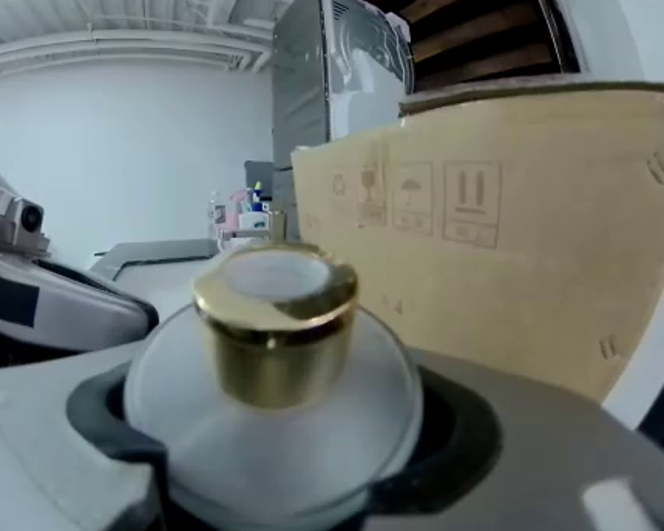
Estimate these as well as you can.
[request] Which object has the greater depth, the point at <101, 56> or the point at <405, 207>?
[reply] the point at <101, 56>
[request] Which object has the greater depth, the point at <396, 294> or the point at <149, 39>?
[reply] the point at <149, 39>
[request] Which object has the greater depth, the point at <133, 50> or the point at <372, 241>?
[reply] the point at <133, 50>
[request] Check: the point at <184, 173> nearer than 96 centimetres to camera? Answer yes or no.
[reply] no
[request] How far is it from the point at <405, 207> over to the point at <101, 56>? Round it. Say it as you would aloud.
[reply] two hundred ninety-six centimetres
